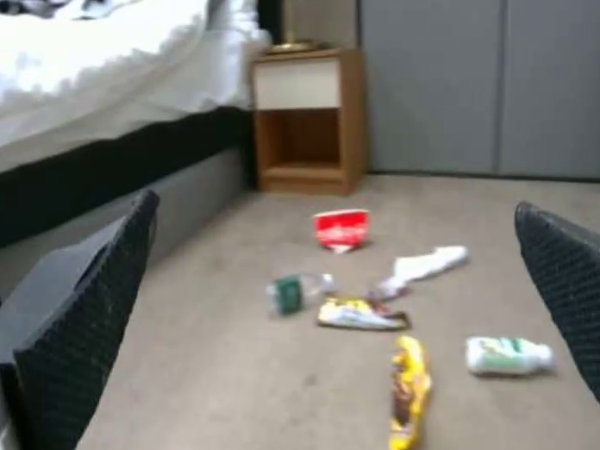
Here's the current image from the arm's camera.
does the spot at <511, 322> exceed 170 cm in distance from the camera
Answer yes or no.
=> No.
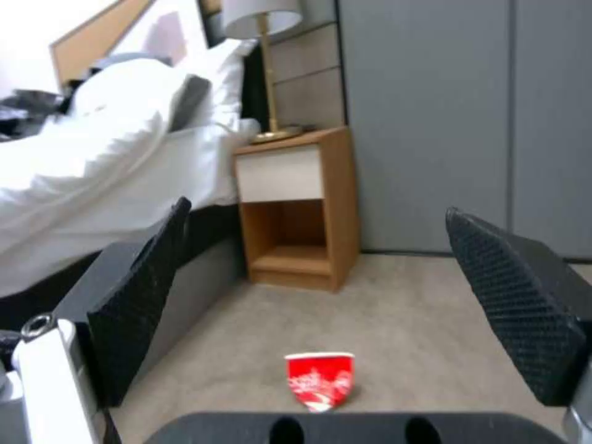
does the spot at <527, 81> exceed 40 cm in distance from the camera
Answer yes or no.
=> Yes.
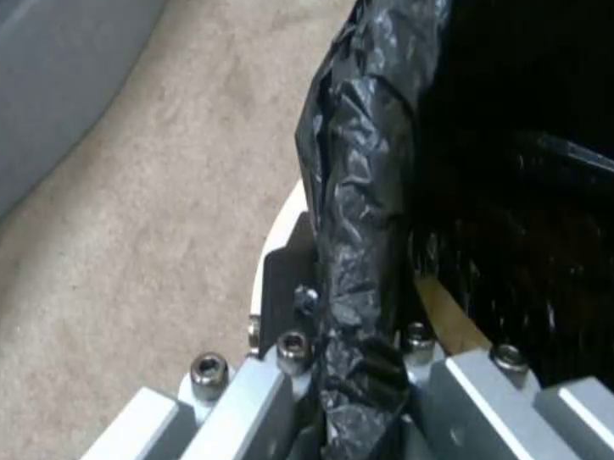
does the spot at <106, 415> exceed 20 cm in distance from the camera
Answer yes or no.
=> Yes.
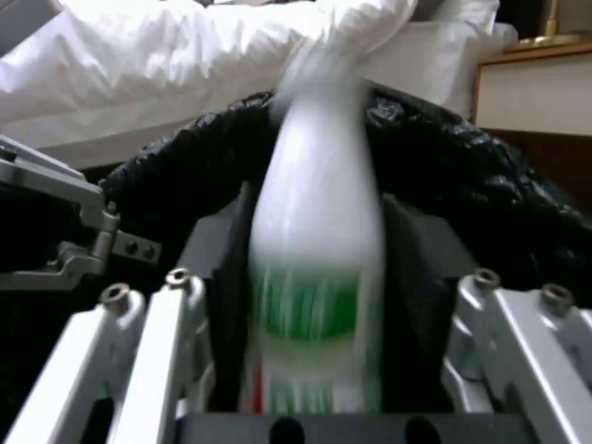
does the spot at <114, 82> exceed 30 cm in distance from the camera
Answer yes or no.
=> Yes.
